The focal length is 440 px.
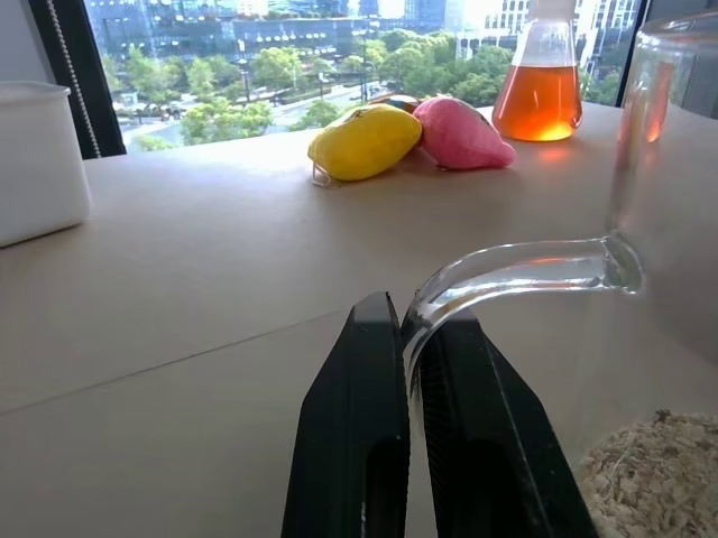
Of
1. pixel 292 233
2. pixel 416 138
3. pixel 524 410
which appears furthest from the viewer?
pixel 416 138

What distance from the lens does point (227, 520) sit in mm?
110

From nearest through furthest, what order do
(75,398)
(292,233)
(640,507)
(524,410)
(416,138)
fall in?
(524,410), (640,507), (75,398), (292,233), (416,138)

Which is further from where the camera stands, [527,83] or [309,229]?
[527,83]

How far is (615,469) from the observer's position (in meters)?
0.127

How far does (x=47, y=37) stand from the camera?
20.95 inches

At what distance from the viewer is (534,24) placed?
463mm

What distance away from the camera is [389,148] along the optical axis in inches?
15.30

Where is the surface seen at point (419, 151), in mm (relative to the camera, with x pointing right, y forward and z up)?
(49, 436, 112)

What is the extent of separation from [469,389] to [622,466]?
0.093 m

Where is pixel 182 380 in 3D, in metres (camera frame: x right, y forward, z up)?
(-0.071, 0.170, -0.044)

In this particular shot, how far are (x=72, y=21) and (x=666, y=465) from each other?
69.6 cm

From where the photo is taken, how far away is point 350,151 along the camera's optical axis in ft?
1.241

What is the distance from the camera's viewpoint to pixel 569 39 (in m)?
0.458

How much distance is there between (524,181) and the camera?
1.233ft

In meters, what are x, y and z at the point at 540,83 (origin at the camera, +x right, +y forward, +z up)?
(0.180, 0.471, 0.193)

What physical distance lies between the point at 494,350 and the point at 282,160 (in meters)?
0.406

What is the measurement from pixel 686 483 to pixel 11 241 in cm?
36.0

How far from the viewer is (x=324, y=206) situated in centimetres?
33.7

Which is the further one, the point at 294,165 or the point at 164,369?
the point at 294,165

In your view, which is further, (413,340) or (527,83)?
(527,83)

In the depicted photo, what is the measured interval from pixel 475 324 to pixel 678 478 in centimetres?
9.5
